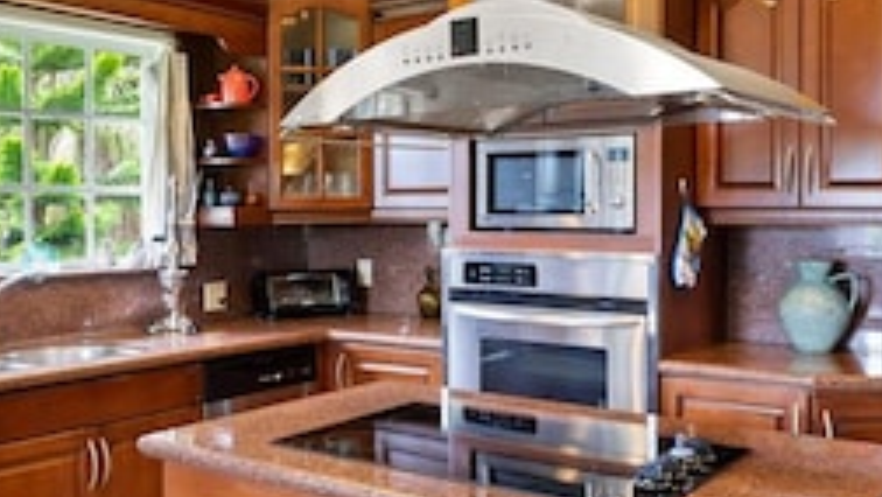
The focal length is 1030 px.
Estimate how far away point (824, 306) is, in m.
3.410
